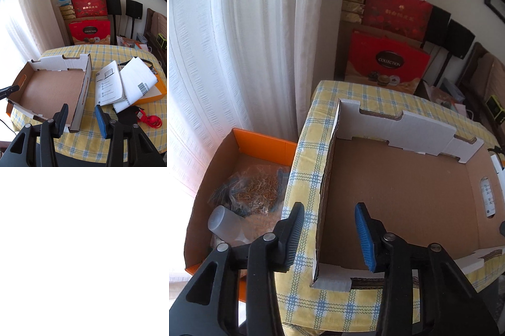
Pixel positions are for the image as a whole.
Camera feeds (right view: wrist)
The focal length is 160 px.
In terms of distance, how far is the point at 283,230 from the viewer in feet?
0.268

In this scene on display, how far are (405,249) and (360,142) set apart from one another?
0.166 metres

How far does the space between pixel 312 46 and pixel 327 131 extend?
187 millimetres

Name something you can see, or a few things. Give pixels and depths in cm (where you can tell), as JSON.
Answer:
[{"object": "orange carton", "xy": [240, 145], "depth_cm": 30.4}, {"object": "open cardboard tray", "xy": [408, 194], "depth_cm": 18.4}, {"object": "clear bottle", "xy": [224, 222]}]

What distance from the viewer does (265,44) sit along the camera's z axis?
0.204 metres

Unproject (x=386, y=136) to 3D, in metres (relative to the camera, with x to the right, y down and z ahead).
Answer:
(0.065, -0.041, 0.202)

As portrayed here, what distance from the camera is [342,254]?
0.472ft

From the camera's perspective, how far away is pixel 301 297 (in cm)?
11.8

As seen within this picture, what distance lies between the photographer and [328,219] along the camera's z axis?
161 mm

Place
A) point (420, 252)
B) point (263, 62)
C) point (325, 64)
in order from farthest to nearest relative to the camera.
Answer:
point (325, 64) > point (263, 62) > point (420, 252)

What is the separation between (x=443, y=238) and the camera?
0.157m

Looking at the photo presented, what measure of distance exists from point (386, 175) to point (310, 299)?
0.169m

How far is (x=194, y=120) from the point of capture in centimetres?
19.4

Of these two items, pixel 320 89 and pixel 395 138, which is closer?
pixel 395 138

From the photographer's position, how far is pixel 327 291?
0.126 metres

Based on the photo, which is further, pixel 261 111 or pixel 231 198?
pixel 261 111

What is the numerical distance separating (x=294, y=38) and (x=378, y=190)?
0.298 meters

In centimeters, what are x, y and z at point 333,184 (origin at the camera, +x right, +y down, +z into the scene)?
(-0.4, 1.9, 18.1)
